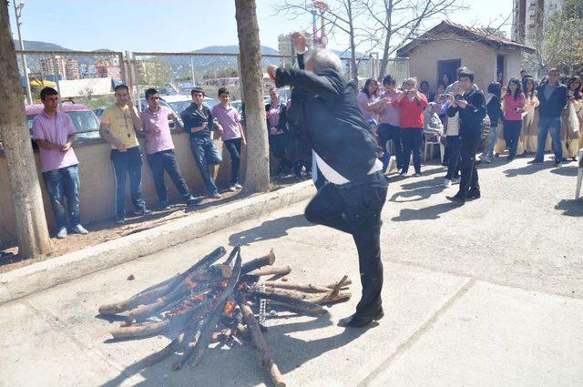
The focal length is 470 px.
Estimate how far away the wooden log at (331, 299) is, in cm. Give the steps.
Edges: (306, 299), (350, 297)
Actual size ≈ 38.9 cm
Apparent size = √((350 - 306)² + (299 - 297)²) = 44 px
Distance = focal length × actual size / apparent size = 470 × 38.9 / 44 = 415.5 cm
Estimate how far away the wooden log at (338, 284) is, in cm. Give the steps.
Edges: (328, 287), (348, 276)
Actual size ≈ 21.9 cm
Apparent size = √((348 - 328)² + (287 - 276)²) = 23 px
Distance = focal length × actual size / apparent size = 470 × 21.9 / 23 = 447.5 cm
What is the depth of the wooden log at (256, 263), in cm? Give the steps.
Edges: (240, 273), (275, 254)
Actual size ≈ 38.2 cm
Apparent size = √((275 - 240)² + (273 - 254)²) = 40 px
Distance = focal length × actual size / apparent size = 470 × 38.2 / 40 = 448.9 cm
